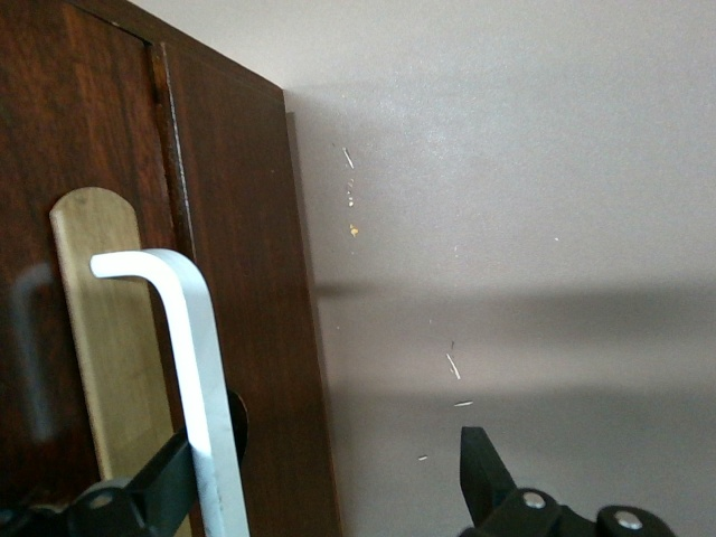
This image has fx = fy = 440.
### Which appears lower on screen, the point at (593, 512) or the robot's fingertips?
the point at (593, 512)

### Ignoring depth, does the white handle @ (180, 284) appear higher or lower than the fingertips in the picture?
higher

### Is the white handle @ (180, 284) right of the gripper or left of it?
left

